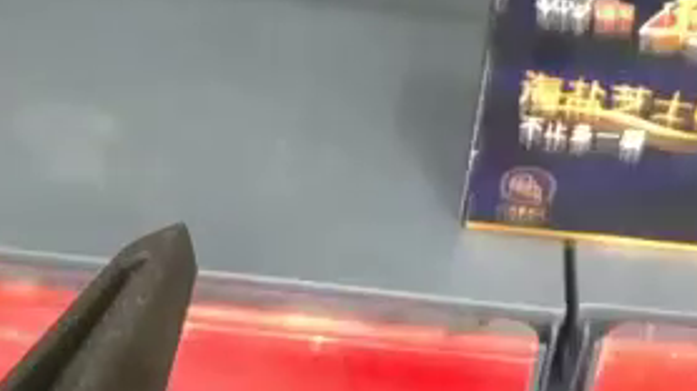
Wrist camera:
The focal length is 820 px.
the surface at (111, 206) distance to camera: 28.1 cm
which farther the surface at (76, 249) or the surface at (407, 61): the surface at (407, 61)
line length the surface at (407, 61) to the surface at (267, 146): 7.1 cm
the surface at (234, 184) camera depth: 28.7 cm
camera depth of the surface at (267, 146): 29.9 cm
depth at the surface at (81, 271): 26.4 cm
